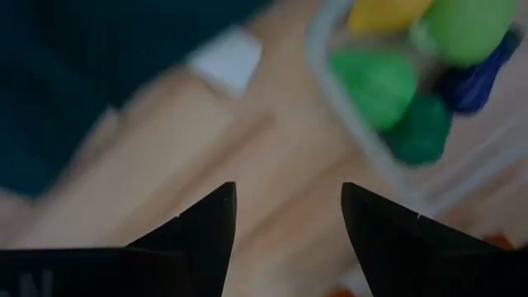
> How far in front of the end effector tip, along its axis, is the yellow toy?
7.7 centimeters
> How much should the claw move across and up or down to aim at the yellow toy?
right: 5.6 centimeters, up: 7.7 centimeters
